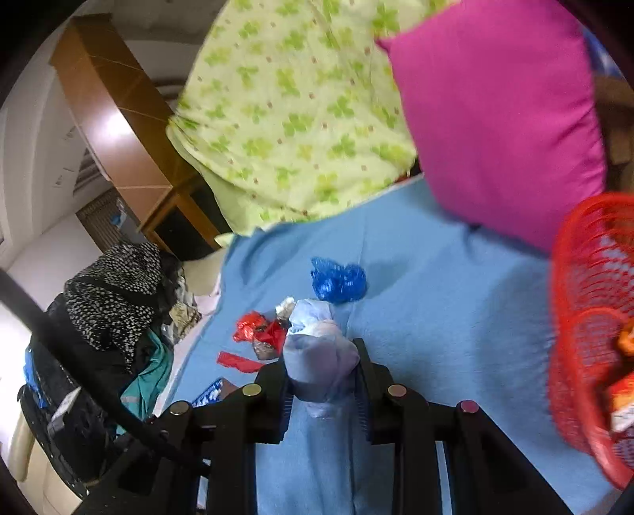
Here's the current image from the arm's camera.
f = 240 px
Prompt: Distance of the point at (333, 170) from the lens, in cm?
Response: Roughly 82.2 centimeters.

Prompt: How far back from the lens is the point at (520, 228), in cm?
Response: It's 23.9 centimeters away.

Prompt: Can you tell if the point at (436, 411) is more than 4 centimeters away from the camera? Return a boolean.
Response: True

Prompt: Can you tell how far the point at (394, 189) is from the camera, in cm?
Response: Roughly 70.2 centimeters.

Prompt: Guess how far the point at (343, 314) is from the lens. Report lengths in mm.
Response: The depth is 386 millimeters.

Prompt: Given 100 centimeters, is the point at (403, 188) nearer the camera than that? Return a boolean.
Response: True

